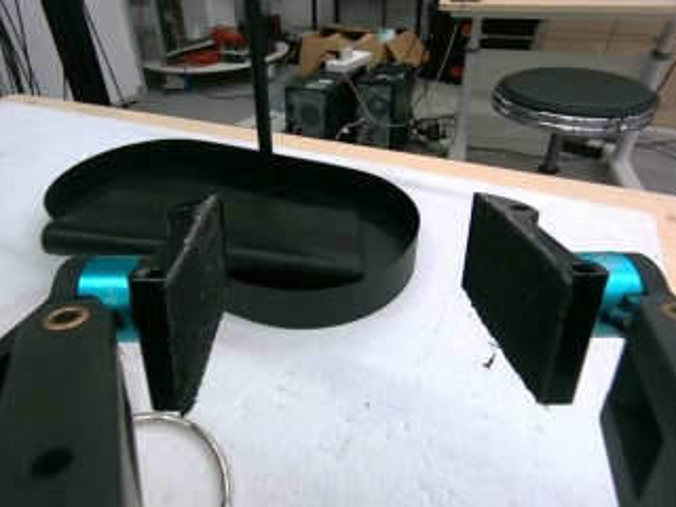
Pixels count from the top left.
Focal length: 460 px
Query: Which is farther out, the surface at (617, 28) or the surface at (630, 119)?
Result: Looks like the surface at (617, 28).
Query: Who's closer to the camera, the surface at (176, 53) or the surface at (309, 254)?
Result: The surface at (309, 254).
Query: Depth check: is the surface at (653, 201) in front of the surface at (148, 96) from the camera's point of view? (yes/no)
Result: Yes
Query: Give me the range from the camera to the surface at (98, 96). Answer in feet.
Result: I'd say 4.4 ft.
